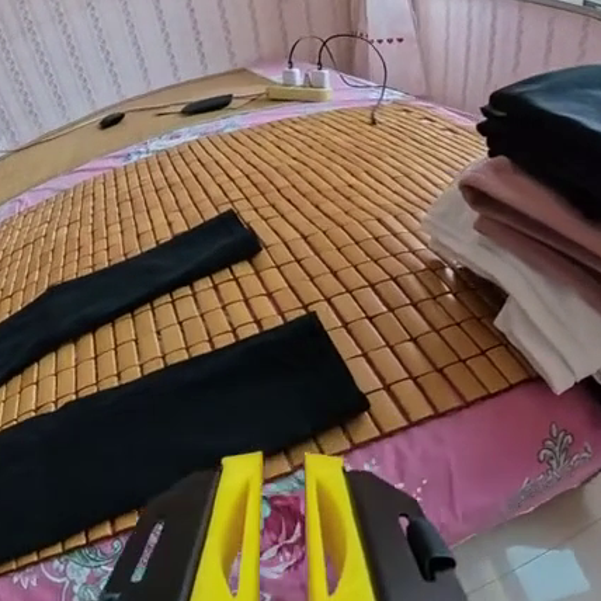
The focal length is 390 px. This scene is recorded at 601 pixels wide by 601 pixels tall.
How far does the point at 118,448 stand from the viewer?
11.78 inches

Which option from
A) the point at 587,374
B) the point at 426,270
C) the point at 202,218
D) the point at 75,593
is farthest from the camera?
the point at 202,218

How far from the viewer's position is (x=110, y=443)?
304 millimetres

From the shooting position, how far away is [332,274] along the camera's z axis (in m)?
0.45

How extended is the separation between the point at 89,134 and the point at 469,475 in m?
1.55

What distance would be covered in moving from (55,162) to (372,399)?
127.2 cm

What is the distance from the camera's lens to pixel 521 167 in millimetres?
324

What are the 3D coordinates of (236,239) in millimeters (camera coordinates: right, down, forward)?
(-78, -78, 504)

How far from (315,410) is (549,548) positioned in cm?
75.4

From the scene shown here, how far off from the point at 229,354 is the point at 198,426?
0.08m

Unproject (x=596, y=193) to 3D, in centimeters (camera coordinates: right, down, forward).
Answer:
(20.5, -9.6, 24.6)

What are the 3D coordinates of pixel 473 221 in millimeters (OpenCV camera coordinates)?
(167, -87, 382)

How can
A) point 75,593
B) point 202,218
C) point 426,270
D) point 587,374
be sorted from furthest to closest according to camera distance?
1. point 202,218
2. point 426,270
3. point 587,374
4. point 75,593

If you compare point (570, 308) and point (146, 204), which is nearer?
point (570, 308)

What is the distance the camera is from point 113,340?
0.41 metres

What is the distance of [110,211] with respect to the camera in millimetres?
698

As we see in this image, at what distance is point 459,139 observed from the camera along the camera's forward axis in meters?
0.80

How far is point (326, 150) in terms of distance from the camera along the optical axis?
2.505 feet

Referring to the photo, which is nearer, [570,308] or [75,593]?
[75,593]

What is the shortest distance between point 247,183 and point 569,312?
527 millimetres

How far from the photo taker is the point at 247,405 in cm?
32.1

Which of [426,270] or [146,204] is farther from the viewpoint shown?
[146,204]

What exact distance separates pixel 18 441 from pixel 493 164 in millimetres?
510
